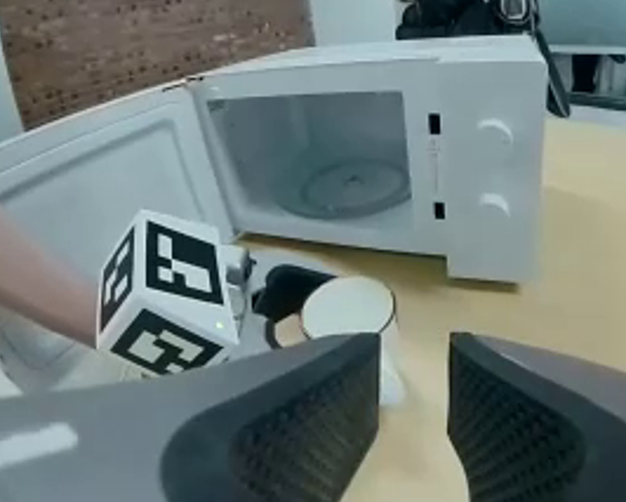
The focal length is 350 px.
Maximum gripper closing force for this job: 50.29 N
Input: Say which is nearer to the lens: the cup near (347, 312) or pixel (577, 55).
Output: the cup near (347, 312)
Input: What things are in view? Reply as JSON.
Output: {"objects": ["microwave", "cup", "cube with black-and-white markers", "gripper jaws", "arm", "table", "brick wall"]}
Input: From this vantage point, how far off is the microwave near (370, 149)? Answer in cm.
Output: 60.3 cm
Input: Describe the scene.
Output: A white microwave with its door open sits on a pale yellowish tabletop, with a brick wall behind it. In front are a light-coloured cup, part of another gripper holding or near it, and a white cube with black square markers next to a person's arm. Two dark gripper jaws reach in from the bottom of the view.
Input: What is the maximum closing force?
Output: 50.29 N
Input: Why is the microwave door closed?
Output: It isn't; the door is open.
